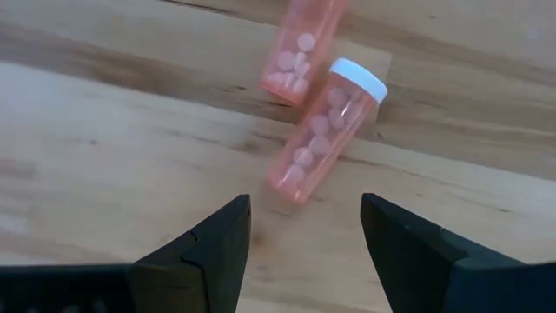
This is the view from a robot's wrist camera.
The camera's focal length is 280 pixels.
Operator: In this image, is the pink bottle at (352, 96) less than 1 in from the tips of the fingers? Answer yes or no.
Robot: No.
